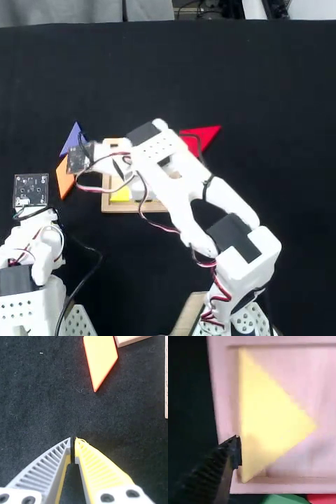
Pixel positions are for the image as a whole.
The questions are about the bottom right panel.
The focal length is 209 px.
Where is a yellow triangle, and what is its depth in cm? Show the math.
Position in the image: (266, 431)
Edges: (239, 415), (307, 413)
Size in the image = sqrt((307 - 239)**2 + (415 - 413)**2) = 68 px
True size ~ 4.5 cm
Depth = focal length * true size / size in the image = 209 * 4.5 / 68 = 13.8 cm
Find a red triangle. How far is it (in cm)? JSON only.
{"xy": [333, 502], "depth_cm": 17.3}
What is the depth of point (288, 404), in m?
0.136
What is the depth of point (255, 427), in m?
0.136
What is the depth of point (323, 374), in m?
0.129
